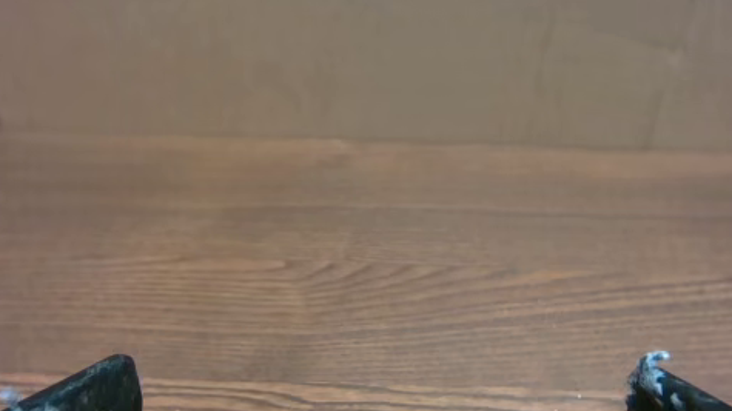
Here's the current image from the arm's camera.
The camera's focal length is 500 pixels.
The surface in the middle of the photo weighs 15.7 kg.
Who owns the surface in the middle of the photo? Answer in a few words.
Can't tell from the photo.
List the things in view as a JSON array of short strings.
["brown wooden surface", "plain greyish-brown backdrop", "left gripper tip", "right gripper tip"]
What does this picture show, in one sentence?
A bare brown wooden surface with visible grain lies in front of a plain greyish-brown backdrop, with two dark gripper tips at the bottom corners.
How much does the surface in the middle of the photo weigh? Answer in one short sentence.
It weighs 15.7 kg.
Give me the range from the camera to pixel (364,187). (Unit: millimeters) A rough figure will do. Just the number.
518
